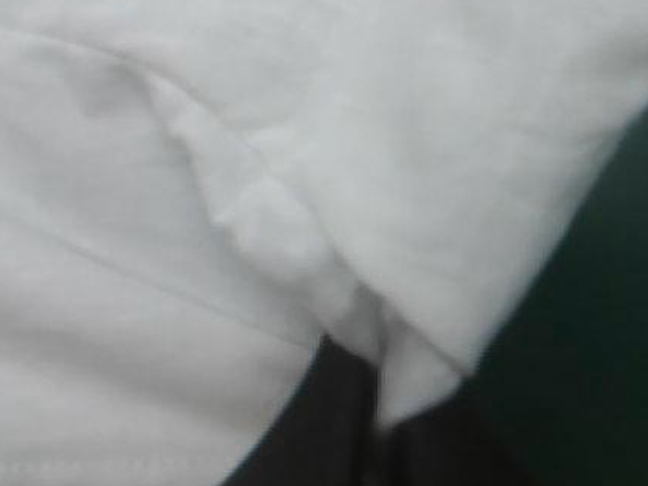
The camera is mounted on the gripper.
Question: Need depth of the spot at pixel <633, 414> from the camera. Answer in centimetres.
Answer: 11.9 centimetres

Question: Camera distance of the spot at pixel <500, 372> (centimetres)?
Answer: 11.9 centimetres

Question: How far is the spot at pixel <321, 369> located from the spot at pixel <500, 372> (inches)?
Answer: 1.3 inches

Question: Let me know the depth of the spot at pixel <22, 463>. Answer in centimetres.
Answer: 12.6 centimetres

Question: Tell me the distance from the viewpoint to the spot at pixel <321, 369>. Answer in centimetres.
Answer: 10.3 centimetres

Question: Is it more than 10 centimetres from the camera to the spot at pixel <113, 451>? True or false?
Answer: true

